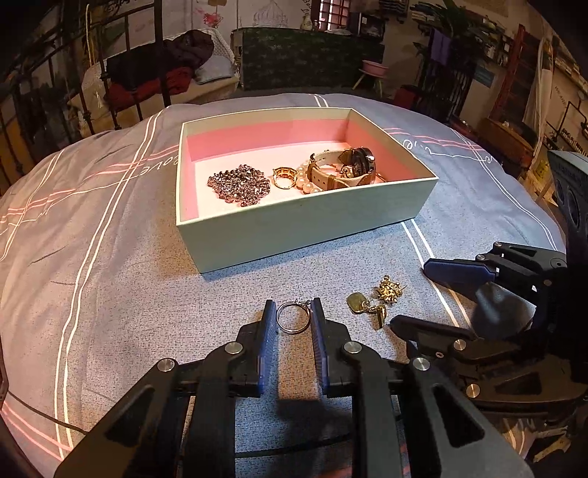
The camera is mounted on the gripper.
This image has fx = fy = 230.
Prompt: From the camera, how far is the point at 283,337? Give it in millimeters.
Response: 123

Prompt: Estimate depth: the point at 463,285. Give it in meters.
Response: 0.138

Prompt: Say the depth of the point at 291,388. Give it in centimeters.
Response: 10.3

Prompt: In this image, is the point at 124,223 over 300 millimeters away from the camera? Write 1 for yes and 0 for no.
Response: 0

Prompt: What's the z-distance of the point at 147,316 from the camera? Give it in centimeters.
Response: 12.0

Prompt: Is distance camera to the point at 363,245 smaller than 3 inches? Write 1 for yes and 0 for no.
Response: 0

